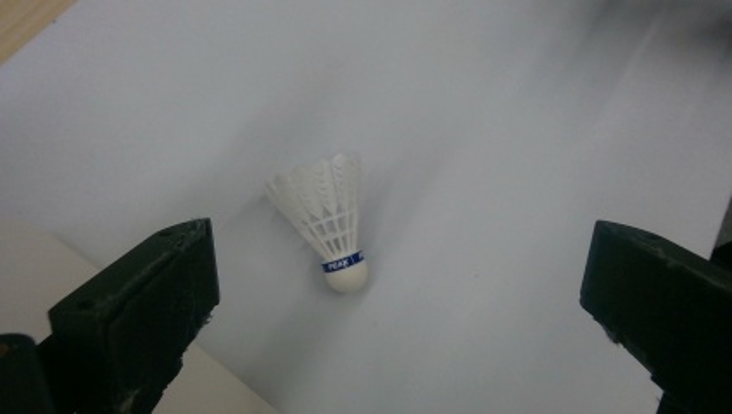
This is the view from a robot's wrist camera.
Say the depth of the spot at pixel column 87, row 178.
=> I'd estimate 25.4 centimeters.
Could you tell me how far apart the spot at pixel column 87, row 178 and the spot at pixel column 208, row 92 really are?
=> Around 10.2 centimeters.
i need the depth for the spot at pixel column 133, row 219
=> Around 24.6 centimeters.
How far away from the viewer does the spot at pixel column 208, row 92 sit?
=> Its depth is about 27.7 centimeters.
Measure how far the spot at pixel column 259, row 187 and the spot at pixel column 302, row 59 are from each other.
=> 10.8 centimeters
Which is nearer to the camera, would you say: the spot at pixel column 353, row 118 or the spot at pixel column 641, row 250?
=> The spot at pixel column 641, row 250 is in front.
What's the distance between the spot at pixel column 353, row 118 and the spot at pixel column 133, row 219?
=> About 16.4 centimeters, straight-line.
What's the camera depth reading for the spot at pixel column 259, row 187?
=> Roughly 25.5 centimeters from the viewpoint.
